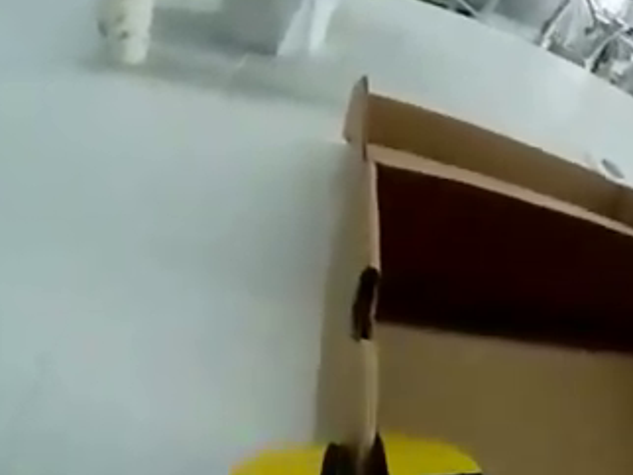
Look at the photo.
Operator: From where the camera stands, is the point at (274, 415) or the point at (227, 103) closer?
Robot: the point at (274, 415)
Operator: Which is closer: the point at (36, 421), the point at (18, 216)?
Robot: the point at (36, 421)
Operator: How far is the point at (262, 428) from me, looking through this camera?
Robot: 18 cm
Operator: dist the point at (61, 205) to the point at (18, 216)?
Robot: 3 cm
Operator: i need the depth for the point at (61, 205)
Robot: 25 cm
